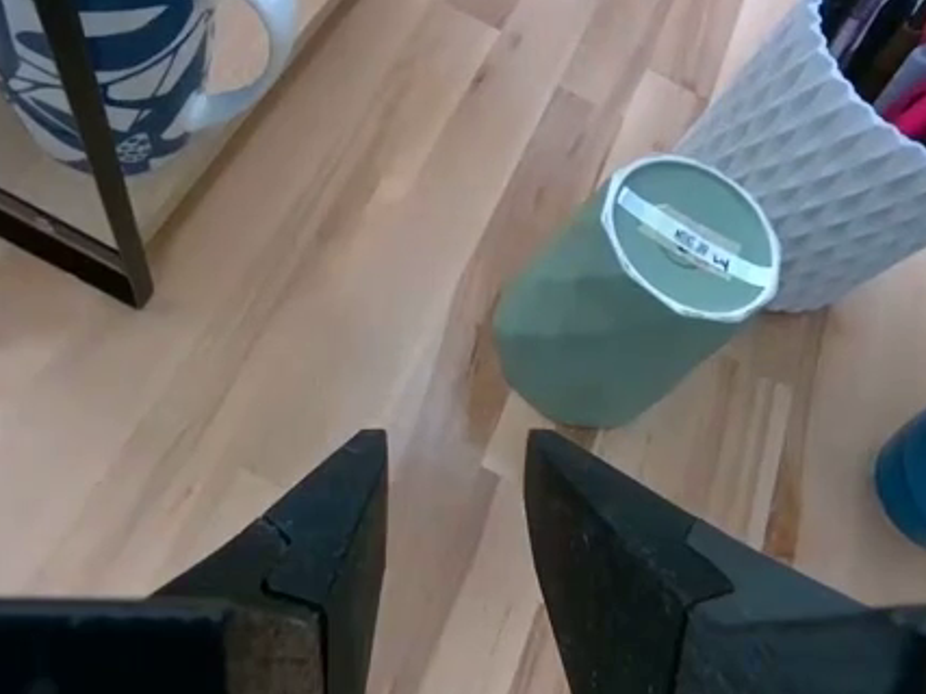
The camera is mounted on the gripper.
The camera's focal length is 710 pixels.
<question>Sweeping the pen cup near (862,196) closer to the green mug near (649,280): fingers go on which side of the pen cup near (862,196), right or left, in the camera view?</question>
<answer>Right.</answer>
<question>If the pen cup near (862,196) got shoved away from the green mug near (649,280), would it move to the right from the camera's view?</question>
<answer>Yes.</answer>
